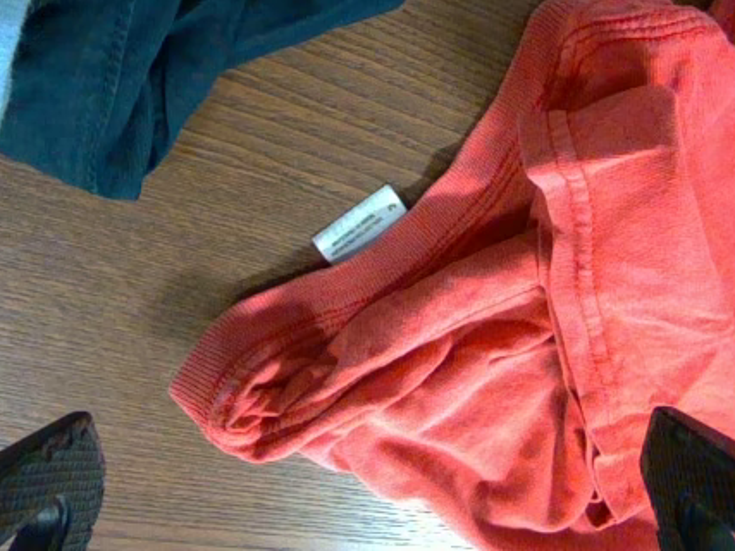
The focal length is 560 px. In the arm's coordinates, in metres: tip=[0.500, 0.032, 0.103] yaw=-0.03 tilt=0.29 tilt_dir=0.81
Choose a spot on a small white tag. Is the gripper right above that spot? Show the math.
Small white tag: pixel (369, 217)
Going straight down, the gripper lands at: (317, 266)
Gap right in the picture ≈ 0.019 m
Gap up in the picture ≈ 0.016 m
Picture right, in the arm's axes = (cos(yaw), sin(yaw)) = (cos(-0.03), sin(-0.03)) = (1.000, -0.030)
Picture up, in the arm's axes = (-sin(yaw), cos(yaw)) = (0.030, 1.000)
Move = gap right * picture right + gap up * picture up = 0.019 * (1.000, -0.030) + 0.016 * (0.030, 1.000) = (0.019, 0.015) m
New position = tip + move = (0.500, 0.032) + (0.019, 0.015) = (0.519, 0.047) m
Distance to move = sqrt(0.019^2 + 0.015^2) = 0.024 m
Lined up (within 0.02 m)? 0.024 >= 0.02, so no
